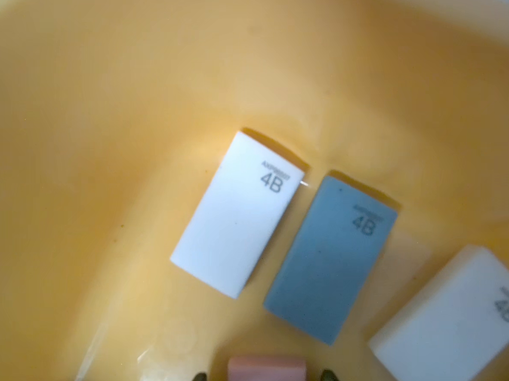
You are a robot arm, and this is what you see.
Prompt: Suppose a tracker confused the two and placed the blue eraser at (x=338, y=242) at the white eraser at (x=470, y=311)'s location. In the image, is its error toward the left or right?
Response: Right

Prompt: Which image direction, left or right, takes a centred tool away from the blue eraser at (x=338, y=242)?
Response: Left

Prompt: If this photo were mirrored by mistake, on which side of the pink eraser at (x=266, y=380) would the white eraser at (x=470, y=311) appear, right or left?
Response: Left

